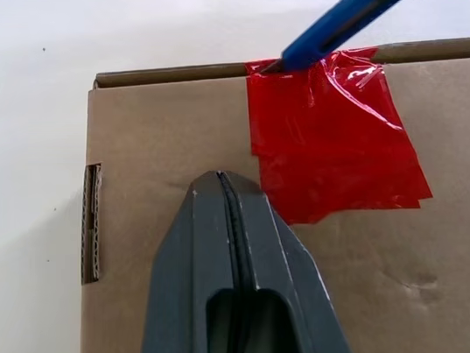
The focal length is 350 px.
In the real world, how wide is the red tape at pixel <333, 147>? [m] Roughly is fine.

approximately 0.05 meters

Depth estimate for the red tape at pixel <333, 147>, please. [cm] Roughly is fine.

approximately 10 centimeters

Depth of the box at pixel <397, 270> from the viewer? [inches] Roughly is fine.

approximately 4 inches

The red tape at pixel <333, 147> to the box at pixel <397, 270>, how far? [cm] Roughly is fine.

approximately 4 centimeters

